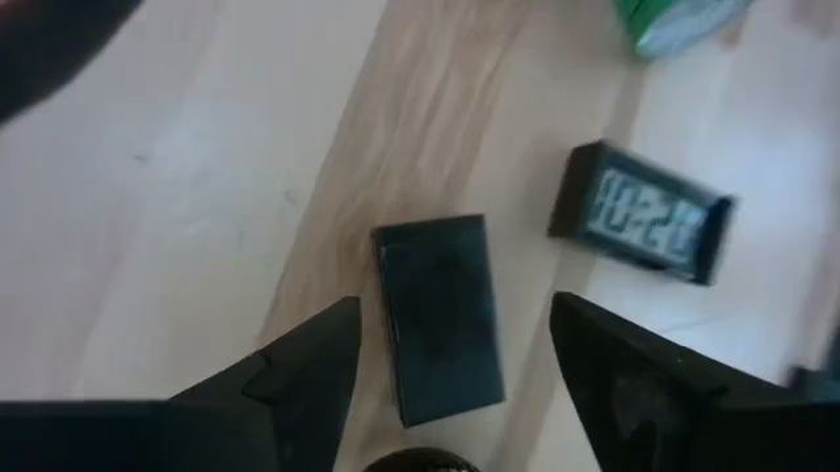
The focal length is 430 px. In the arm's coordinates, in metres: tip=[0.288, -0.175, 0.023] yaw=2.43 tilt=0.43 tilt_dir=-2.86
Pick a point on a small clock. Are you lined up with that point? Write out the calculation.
Small clock: pixel (643, 215)
Spot straight below the gripper: (438, 303)
Error right in the image ≈ 0.078 m
Error up in the image ≈ 0.029 m
Image right, in the arm's axes = (cos(yaw), sin(yaw)) = (cos(2.43), sin(2.43)) = (-0.757, 0.653)
Image up, in the arm's axes = (-sin(yaw), cos(yaw)) = (-0.653, -0.757)
Move = error right · image right + error up · image up = 0.078 · (-0.757, 0.653) + 0.029 · (-0.653, -0.757) = (-0.078, 0.029) m
Target = tip + move = (0.288, -0.175) + (-0.078, 0.029) = (0.210, -0.146) m
Distance to move = √((-0.078)² + 0.029²) = 0.083 m
Lined up (within 0.02 m)? 0.083 ≥ 0.02, so no
